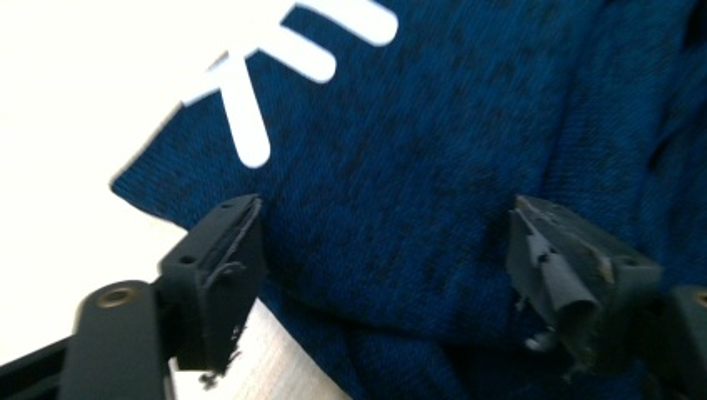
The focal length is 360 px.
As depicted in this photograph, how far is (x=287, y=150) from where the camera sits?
13.6cm

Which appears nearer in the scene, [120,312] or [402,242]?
[120,312]

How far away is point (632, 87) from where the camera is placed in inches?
5.16

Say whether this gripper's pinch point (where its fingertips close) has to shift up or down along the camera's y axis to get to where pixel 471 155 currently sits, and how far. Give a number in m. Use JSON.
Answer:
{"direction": "up", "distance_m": 0.022}

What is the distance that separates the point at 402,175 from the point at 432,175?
0.011m

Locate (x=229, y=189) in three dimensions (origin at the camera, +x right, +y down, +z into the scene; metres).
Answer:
(-0.044, -0.004, 0.130)

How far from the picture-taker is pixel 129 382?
0.142ft

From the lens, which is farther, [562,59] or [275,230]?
[562,59]

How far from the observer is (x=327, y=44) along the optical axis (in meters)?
0.151

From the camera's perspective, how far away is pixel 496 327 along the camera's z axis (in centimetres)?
10.4

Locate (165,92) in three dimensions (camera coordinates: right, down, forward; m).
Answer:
(-0.083, -0.048, 0.161)

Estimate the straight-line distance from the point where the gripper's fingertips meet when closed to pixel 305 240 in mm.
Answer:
27

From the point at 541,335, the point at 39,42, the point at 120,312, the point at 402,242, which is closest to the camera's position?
the point at 120,312

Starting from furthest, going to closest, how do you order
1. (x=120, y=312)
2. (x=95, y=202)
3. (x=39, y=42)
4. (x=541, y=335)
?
(x=39, y=42) → (x=95, y=202) → (x=541, y=335) → (x=120, y=312)

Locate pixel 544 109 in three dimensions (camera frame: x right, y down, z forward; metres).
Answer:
(0.071, -0.033, 0.133)

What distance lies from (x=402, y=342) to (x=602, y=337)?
0.200 feet

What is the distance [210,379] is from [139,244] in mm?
58

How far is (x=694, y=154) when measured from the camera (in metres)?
0.124

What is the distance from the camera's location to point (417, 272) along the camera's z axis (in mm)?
120

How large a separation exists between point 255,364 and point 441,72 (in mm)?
127

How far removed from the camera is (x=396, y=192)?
0.130 metres

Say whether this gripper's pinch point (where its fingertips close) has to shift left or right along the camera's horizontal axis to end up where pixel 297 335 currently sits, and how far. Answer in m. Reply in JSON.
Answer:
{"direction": "left", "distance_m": 0.028}

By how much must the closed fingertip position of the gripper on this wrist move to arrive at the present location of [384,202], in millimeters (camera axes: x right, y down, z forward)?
(1, -6, 16)

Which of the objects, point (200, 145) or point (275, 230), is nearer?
point (275, 230)

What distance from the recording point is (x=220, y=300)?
67 millimetres

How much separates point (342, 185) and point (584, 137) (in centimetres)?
8.7

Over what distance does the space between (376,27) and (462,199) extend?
0.082 meters
